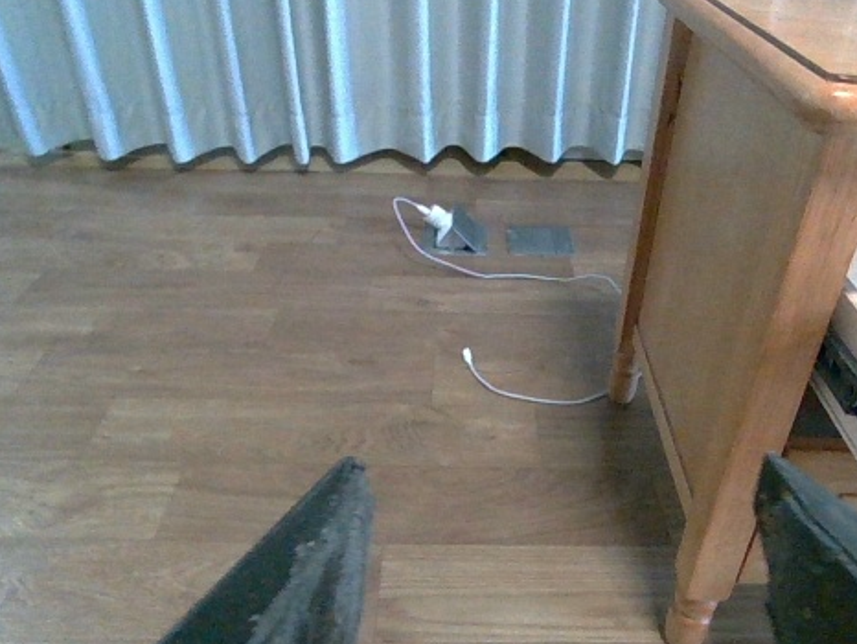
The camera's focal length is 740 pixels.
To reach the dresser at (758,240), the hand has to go right.
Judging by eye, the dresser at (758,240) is 18.8 inches from the camera.
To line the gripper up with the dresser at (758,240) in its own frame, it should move 6.8 inches to the right and 4.4 inches down.
